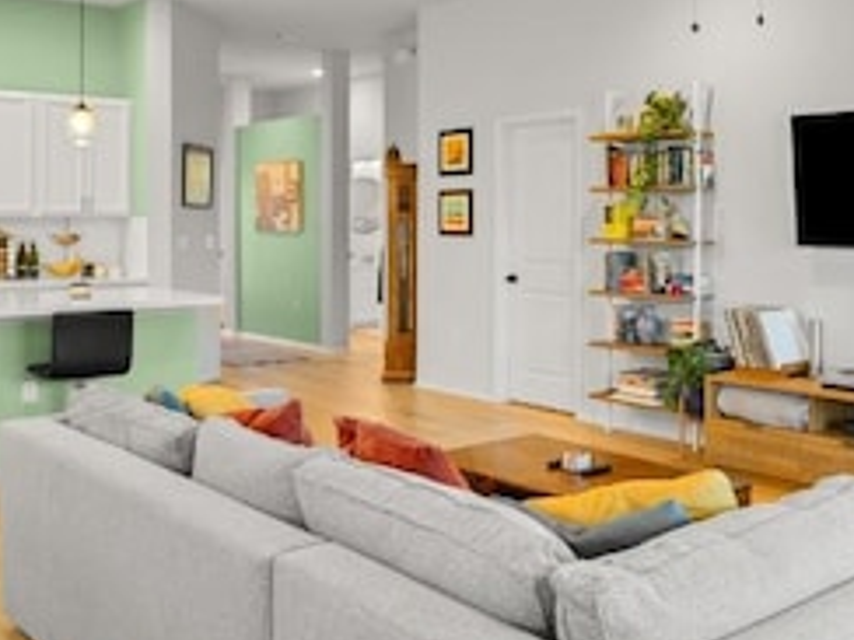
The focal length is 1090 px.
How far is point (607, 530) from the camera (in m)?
2.139
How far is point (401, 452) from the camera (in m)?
2.795
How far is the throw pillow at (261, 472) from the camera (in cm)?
263.9
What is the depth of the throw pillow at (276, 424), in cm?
322.5
